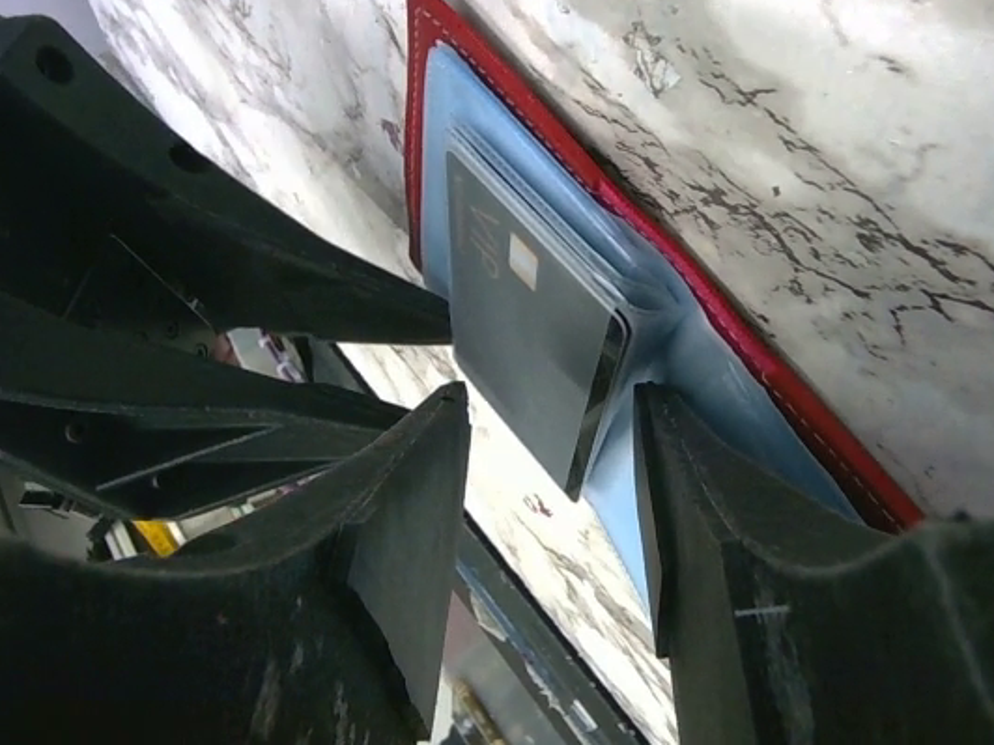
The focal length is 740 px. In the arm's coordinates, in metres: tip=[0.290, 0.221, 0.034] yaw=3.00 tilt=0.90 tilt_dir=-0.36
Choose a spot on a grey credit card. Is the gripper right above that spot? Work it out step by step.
Grey credit card: at (537, 335)
Spot straight below the gripper: (577, 383)
Gap right in the image ≈ -0.014 m
Gap up in the image ≈ 0.004 m
Image right, in the arm's axes = (cos(yaw), sin(yaw)) = (cos(3.00), sin(3.00)) = (-0.990, 0.141)
Image up, in the arm's axes = (-sin(yaw), cos(yaw)) = (-0.141, -0.990)
Move = gap right · image right + gap up · image up = -0.014 · (-0.990, 0.141) + 0.004 · (-0.141, -0.990) = (0.013, -0.006) m
New position = tip + move = (0.290, 0.221) + (0.013, -0.006) = (0.303, 0.215) m
Length of the move = √(0.013² + (-0.006)²) = 0.014 m
Lined up (within 0.02 m)? 0.014 < 0.02, so yes
